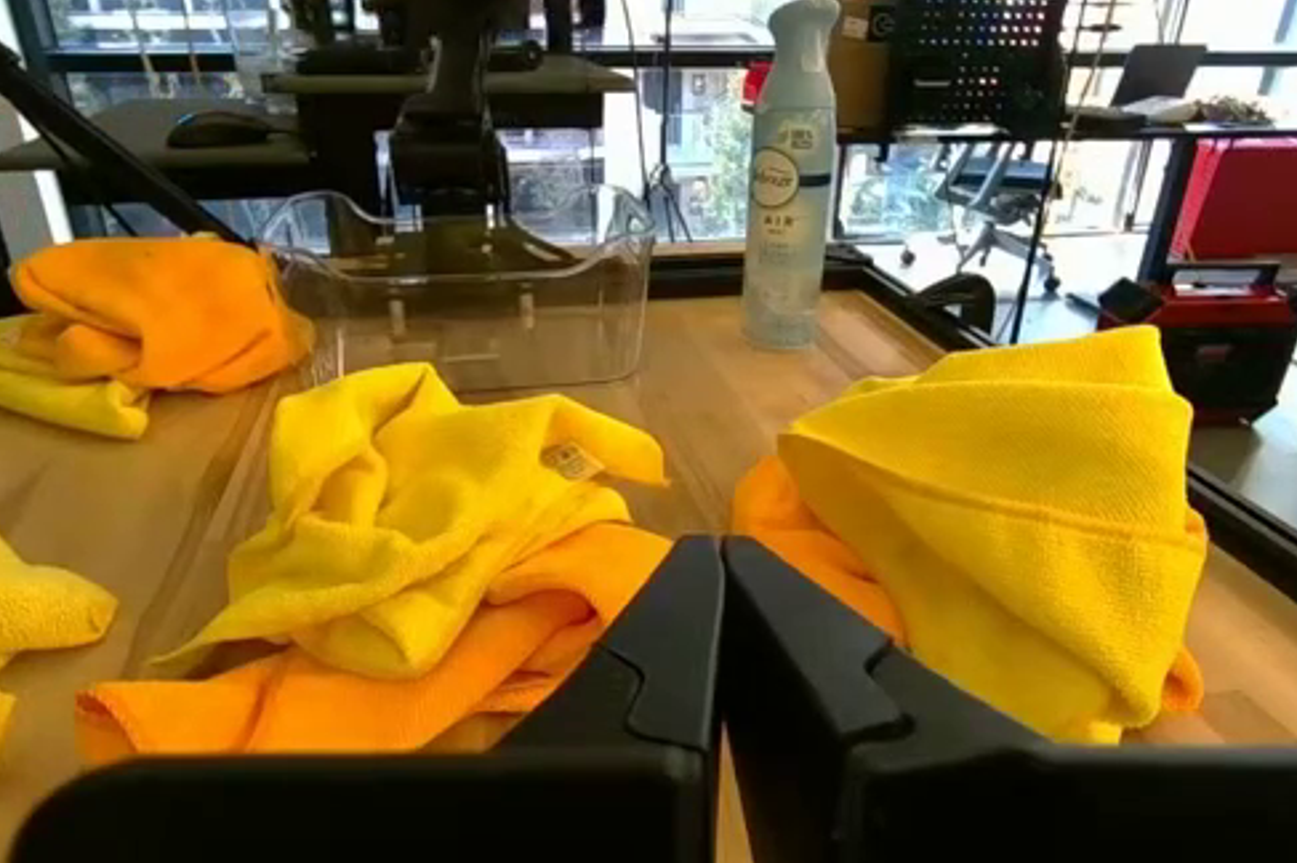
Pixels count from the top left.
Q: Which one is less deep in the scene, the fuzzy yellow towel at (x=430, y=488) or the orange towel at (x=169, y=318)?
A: fuzzy yellow towel
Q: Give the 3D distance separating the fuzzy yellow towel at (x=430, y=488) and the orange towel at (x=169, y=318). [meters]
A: 0.309
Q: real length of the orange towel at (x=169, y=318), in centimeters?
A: 15.7
